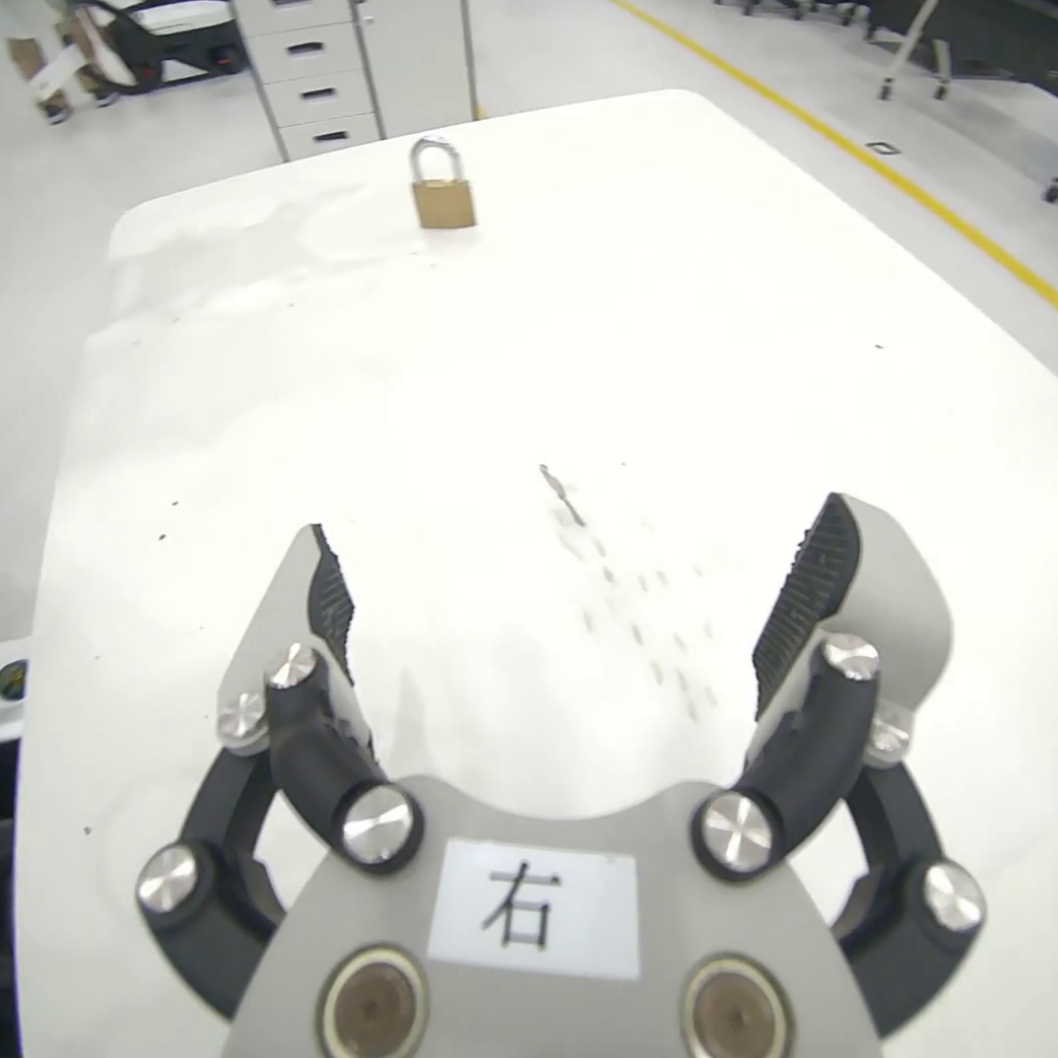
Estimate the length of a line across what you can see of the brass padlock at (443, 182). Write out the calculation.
Real span: about 4.0 cm
Edge pixels: (412, 189), (464, 178)
Span in pixels = sqrt((464 - 412)^2 + (189 - 178)^2) = 53 px
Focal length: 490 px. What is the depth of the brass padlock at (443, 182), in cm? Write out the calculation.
Distance = focal length * real span / span in pixels = 490 * 4.0 / 53 = 37.0 cm
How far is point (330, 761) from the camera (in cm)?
6.5
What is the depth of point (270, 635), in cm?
8.8
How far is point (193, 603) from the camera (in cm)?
22.2
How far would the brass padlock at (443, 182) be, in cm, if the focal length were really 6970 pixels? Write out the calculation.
Distance = focal length * real span / span in pixels = 6970 * 4.0 / 53 = 526.0 cm
